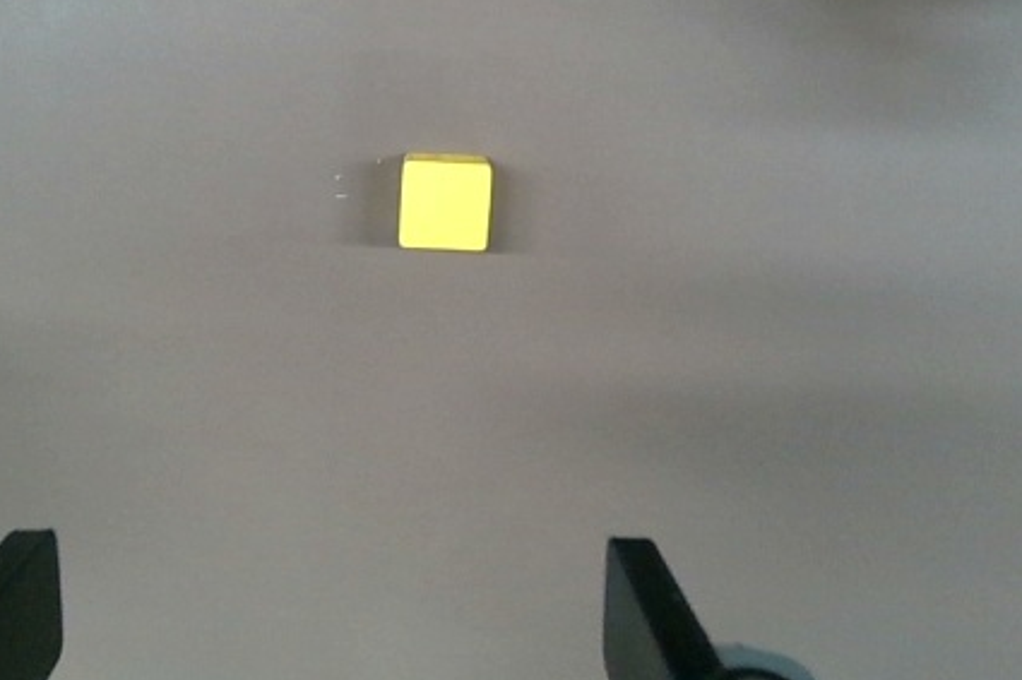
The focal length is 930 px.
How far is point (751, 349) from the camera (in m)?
0.583
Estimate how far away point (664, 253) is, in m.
0.575
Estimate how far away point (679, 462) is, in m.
0.598
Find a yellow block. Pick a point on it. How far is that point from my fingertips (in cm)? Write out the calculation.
Where the fingertips would meet: pixel (341, 560), depth ~ 16.4 cm
Yellow block: pixel (448, 188), depth ~ 52.0 cm
Ahead = object depth - fingertip depth = 52.0 - 16.4 = 35.6 cm
Right of the fingertips ~ 3.6 cm
Down from the fingertips ~ -7.9 cm
Straight-line distance = sqrt(ahead**2 + right**2 + down**2) = sqrt(35.6**2 + 3.6**2 + (-7.9)**2) = 36.6 cm
